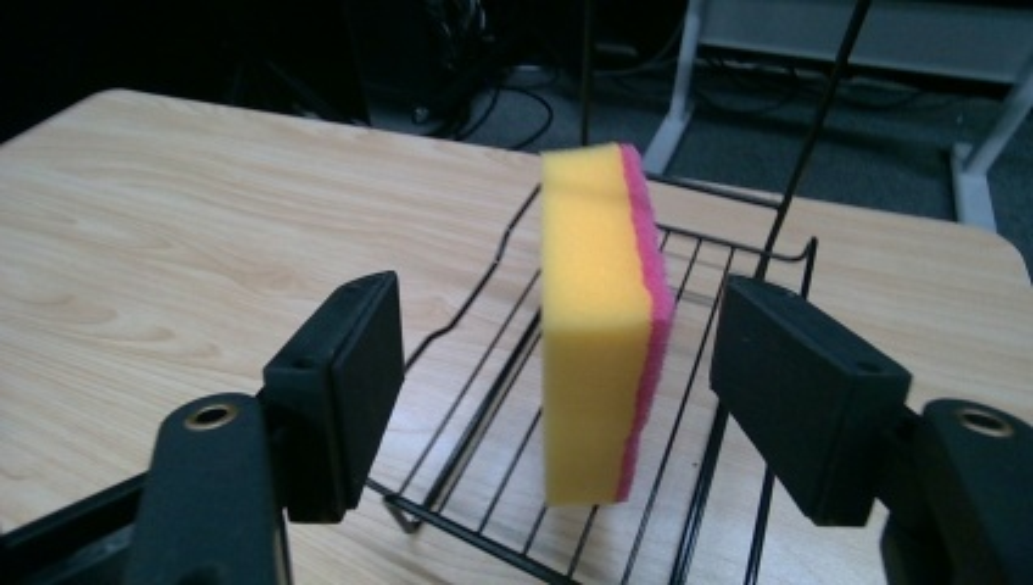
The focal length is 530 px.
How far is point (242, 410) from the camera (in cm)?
6.5
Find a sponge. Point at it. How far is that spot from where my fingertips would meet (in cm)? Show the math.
Where the fingertips would meet: at (557, 323), depth ≈ 11.2 cm
Sponge: at (607, 301), depth ≈ 12.0 cm
Ahead = object depth - fingertip depth = 12.0 - 11.2 = 0.8 cm
Right of the fingertips ≈ 1.2 cm
Down from the fingertips ≈ -0.5 cm
Distance = √(ahead² + right² + down²) = √(0.8² + 1.2² + (-0.5)²) = 1.5 cm
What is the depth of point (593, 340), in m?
0.12
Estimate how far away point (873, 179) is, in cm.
139.6
